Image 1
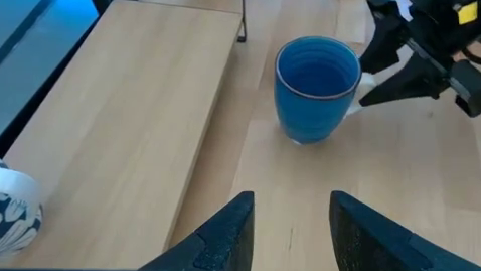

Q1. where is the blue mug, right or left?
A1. right

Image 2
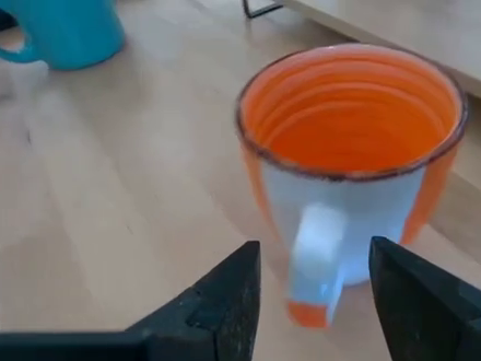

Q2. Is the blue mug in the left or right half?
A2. left

